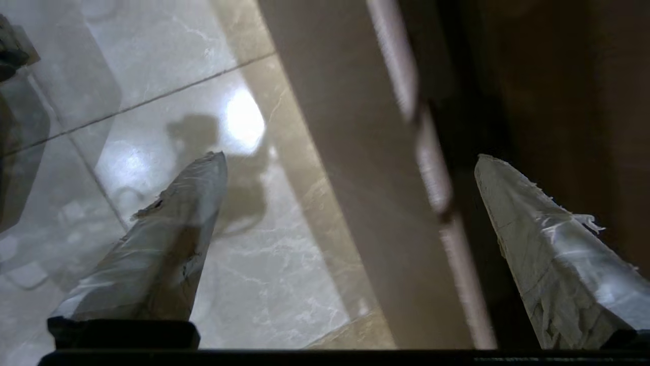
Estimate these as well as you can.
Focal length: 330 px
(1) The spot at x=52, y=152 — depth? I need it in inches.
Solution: 21.1 in
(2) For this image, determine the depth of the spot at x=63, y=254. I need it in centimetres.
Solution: 56.9 cm
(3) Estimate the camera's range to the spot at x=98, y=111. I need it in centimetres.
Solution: 54.4 cm
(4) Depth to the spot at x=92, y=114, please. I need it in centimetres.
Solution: 54.3 cm
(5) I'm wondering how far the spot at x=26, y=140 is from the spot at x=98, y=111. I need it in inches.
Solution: 4.6 in
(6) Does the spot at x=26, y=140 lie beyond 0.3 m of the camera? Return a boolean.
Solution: true
